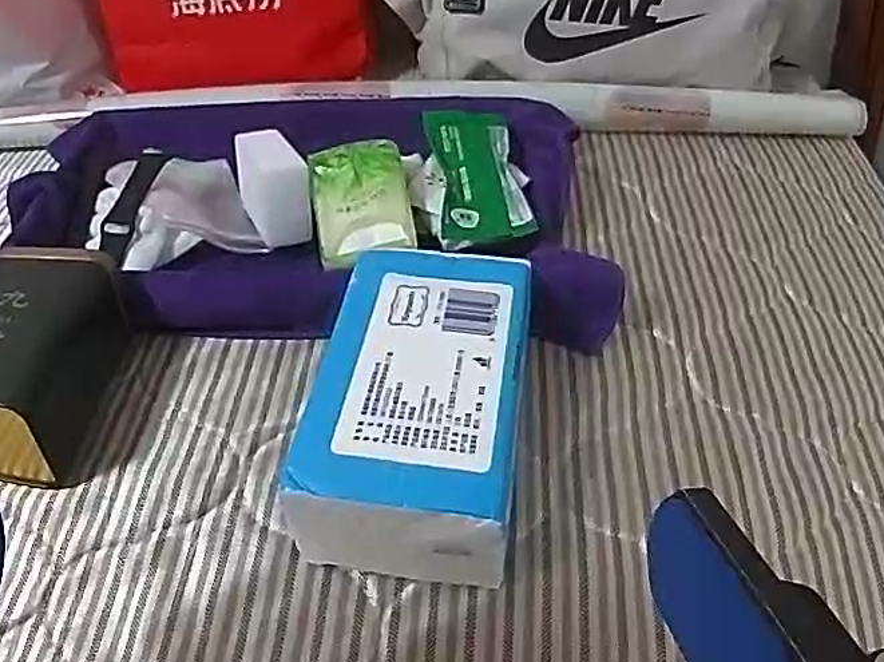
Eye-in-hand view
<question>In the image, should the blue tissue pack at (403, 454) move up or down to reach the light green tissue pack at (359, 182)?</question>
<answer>up</answer>
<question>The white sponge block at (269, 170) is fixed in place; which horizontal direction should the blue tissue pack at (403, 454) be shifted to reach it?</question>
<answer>left</answer>
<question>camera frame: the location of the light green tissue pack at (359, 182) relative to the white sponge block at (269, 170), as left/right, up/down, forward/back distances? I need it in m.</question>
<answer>right: 0.052 metres, then down: 0.008 metres, then back: 0.009 metres</answer>
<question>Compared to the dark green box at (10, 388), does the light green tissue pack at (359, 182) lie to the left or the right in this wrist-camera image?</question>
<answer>right</answer>
